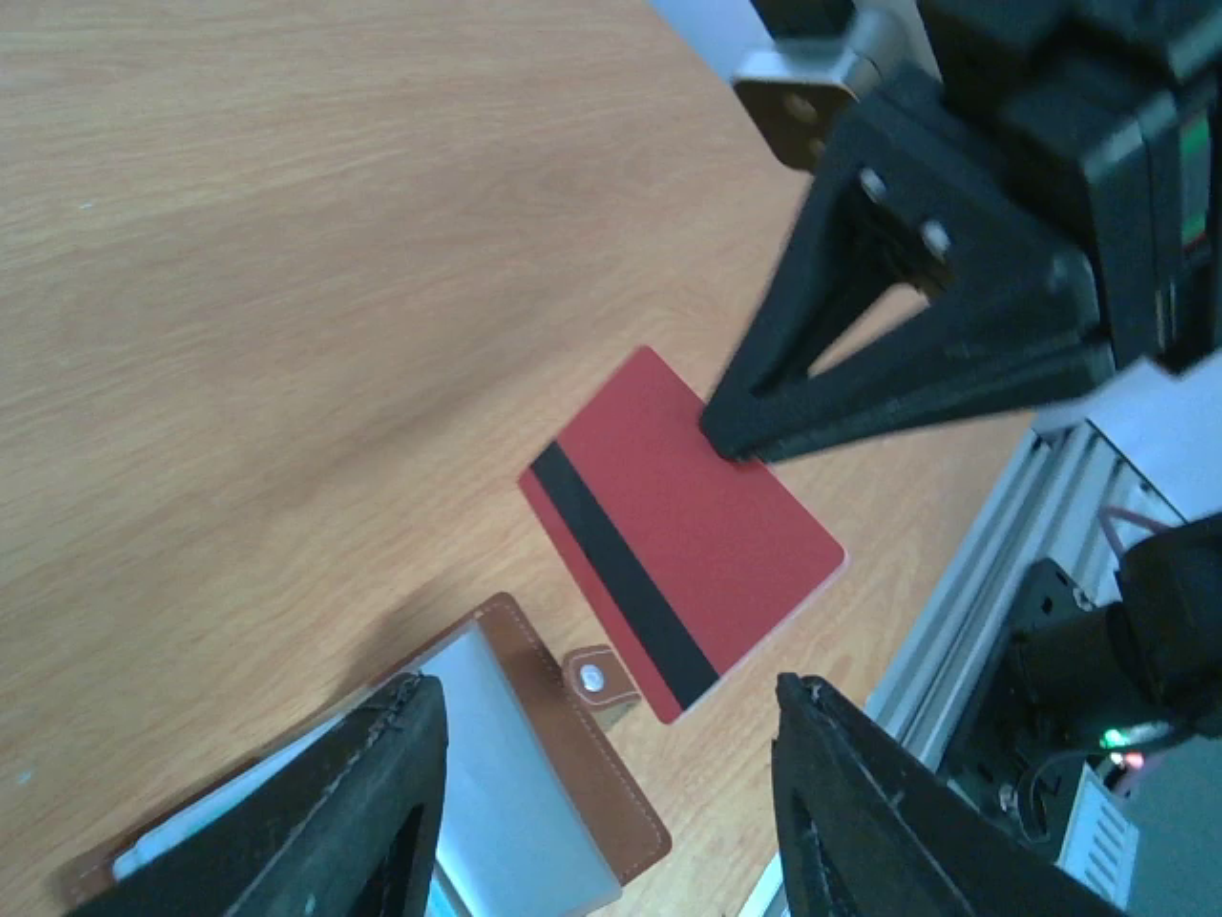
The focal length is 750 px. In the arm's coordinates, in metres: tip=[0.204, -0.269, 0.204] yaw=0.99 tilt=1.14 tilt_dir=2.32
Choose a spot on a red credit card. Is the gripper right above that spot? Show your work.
Red credit card: pixel (688, 526)
Going straight down, the gripper lands at: (330, 875)
Error right in the image ≈ 0.040 m
Error up in the image ≈ 0.058 m
Image right, in the arm's axes = (cos(yaw), sin(yaw)) = (cos(0.99), sin(0.99)) = (0.549, 0.836)
Image up, in the arm's axes = (-sin(yaw), cos(yaw)) = (-0.836, 0.549)
Move = error right × image right + error up × image up = 0.040 × (0.549, 0.836) + 0.058 × (-0.836, 0.549) = (-0.027, 0.065) m
Goal = tip + move = (0.204, -0.269) + (-0.027, 0.065) = (0.177, -0.204) m
Length of the move = √((-0.027)² + 0.065²) = 0.070 m
Lined up (within 0.02 m)? 0.070 ≥ 0.02, so no
